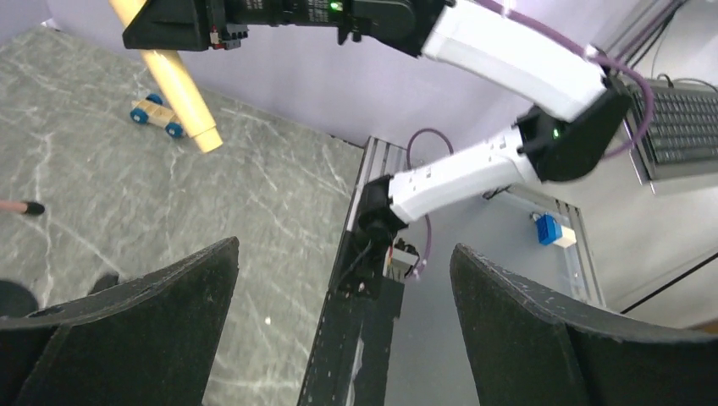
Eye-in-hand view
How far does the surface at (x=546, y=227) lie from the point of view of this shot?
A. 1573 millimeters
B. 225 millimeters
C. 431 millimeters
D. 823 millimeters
D.

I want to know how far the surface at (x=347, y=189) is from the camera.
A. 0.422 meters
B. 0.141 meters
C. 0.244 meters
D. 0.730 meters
D.

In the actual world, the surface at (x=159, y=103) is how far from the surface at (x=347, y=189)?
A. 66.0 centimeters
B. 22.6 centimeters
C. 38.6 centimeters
C.

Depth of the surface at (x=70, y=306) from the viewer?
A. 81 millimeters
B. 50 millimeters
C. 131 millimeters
A.

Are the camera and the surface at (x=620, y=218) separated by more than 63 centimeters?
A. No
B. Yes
B.

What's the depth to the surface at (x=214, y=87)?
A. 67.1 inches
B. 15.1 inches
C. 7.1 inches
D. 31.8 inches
D.

